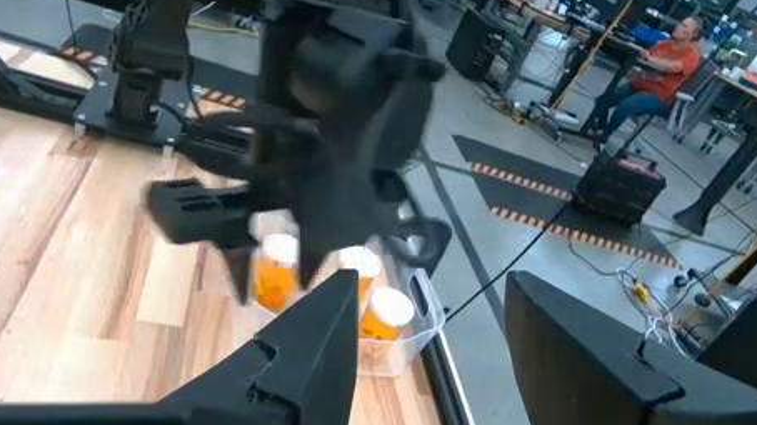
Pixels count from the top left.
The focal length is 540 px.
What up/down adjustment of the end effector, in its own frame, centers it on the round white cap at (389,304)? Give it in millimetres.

Down by 232 mm

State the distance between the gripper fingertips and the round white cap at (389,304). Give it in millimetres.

Approx. 438 mm

